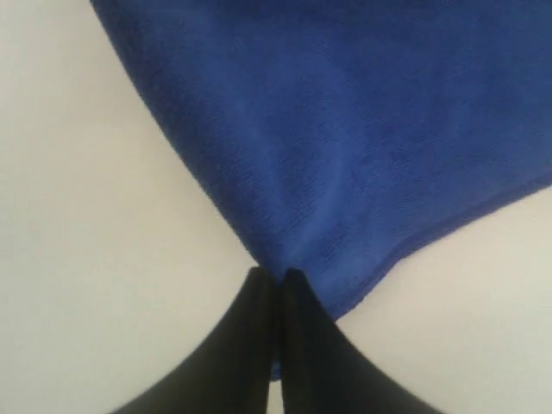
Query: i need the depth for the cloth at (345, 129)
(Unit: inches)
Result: 7.2
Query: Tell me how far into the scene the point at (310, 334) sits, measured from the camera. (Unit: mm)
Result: 83
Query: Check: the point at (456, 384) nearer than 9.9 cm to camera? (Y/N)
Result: N.
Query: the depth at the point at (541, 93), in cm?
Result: 19.5
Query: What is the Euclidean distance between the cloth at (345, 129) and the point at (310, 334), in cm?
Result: 11.7
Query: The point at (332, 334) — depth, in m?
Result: 0.084
